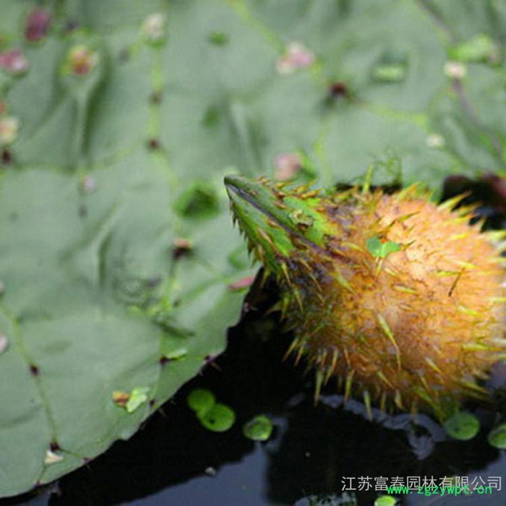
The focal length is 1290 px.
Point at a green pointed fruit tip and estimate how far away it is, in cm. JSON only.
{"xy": [274, 217], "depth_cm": 31.4}
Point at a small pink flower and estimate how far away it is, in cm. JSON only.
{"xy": [295, 58], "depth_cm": 39.1}
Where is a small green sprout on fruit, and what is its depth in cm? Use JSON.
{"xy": [382, 247], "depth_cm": 31.9}
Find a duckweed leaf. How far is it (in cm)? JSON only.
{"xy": [217, 418], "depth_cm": 34.5}
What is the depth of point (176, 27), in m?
0.40
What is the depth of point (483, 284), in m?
0.33
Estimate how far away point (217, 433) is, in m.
0.34
